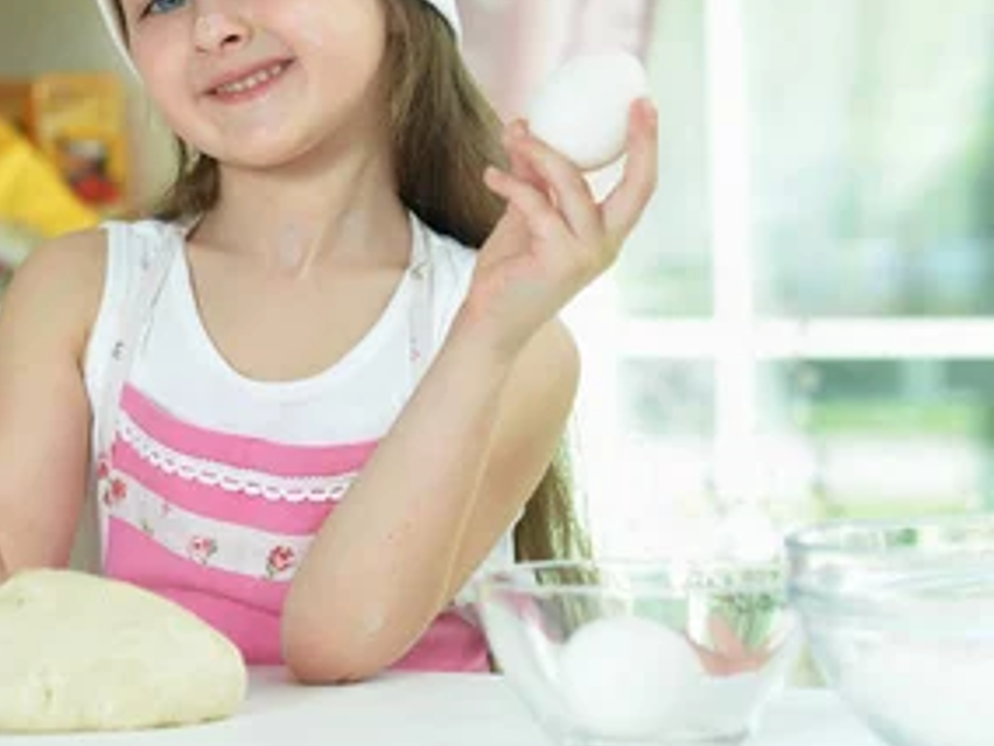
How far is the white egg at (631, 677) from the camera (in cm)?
174.0
